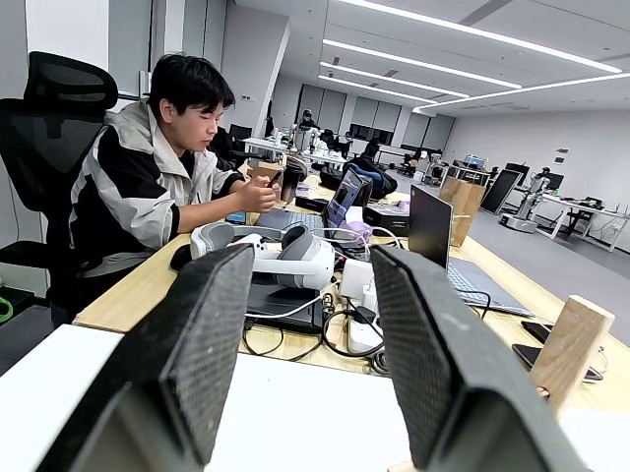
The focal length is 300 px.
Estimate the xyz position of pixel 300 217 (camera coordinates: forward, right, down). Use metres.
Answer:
(1.209, -0.051, -0.108)

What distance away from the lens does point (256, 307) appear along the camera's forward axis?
0.544 m

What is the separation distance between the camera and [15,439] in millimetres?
281

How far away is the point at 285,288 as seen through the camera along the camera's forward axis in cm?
61.8

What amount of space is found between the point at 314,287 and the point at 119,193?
56.9 cm

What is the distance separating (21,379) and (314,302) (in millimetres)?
425

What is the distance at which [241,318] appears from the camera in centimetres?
8.9

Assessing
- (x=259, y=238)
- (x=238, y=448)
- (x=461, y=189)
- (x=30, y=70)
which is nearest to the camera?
(x=238, y=448)

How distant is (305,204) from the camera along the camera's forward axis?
4.640 ft

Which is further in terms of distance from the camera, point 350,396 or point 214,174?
point 214,174

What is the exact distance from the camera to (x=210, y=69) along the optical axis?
2.806 feet

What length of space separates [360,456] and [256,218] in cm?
86.3

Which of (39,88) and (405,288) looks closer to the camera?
(405,288)

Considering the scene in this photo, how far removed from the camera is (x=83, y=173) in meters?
0.835

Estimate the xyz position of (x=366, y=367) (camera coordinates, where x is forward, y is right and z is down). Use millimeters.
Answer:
(486, 88, 202)

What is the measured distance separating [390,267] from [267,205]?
2.822ft

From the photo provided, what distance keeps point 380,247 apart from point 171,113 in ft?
3.114

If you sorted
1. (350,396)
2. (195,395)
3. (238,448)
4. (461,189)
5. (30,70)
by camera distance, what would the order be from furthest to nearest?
(461,189) → (30,70) → (350,396) → (238,448) → (195,395)

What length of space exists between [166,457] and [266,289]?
550 millimetres

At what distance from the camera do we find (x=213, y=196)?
1.154 meters

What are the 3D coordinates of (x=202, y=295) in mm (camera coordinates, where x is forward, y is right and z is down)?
(66, -25, 11)

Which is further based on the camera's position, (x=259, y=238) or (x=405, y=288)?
(x=259, y=238)

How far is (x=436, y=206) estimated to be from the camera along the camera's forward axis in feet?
2.756
